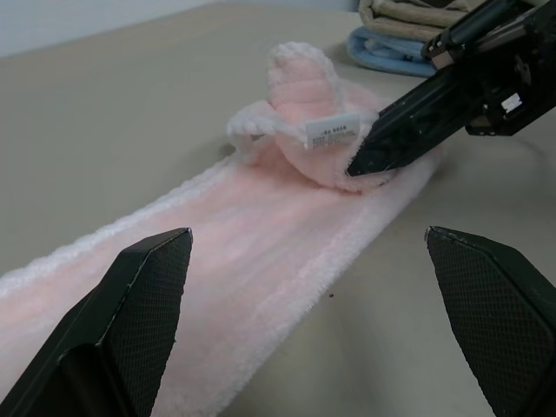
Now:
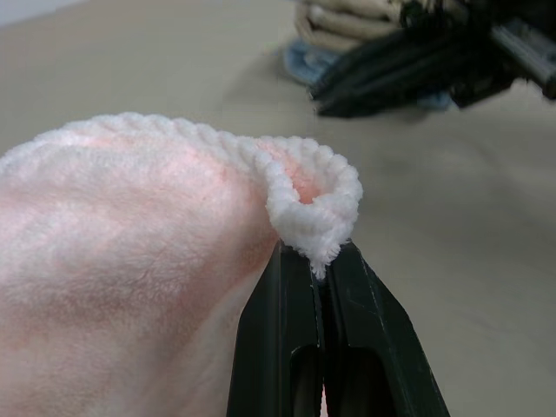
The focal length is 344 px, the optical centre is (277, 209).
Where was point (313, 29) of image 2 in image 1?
[374, 17]
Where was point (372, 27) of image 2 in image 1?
[426, 12]
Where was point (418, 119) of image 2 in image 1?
hidden
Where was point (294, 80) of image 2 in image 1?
[355, 63]
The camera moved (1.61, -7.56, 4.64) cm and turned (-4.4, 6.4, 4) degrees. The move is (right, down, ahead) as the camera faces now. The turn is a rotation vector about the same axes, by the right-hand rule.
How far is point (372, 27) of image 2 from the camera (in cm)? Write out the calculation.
Same point in image 1: (426, 12)
Lens distortion: small
Corrected for the turn = (426, 12) rotated by (4.4, -6.4, -4) degrees = (373, -25)
Shift in y = -25 - 27 = -52 px
Pixels from centre = -25 - 209 = -234 px
Depth = (focal length × move down - pixels from centre × move ahead) / shift = (344 × (-7.56) - (-234) × 4.64) / (-52) = (-2600.64 - (-1085.76)) / (-52) = -1514.88 / (-52) = 29.1 cm
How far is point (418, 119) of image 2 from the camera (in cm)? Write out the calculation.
Same point in image 1: hidden, so can't triangulate
Depth ≈ 27.5 cm
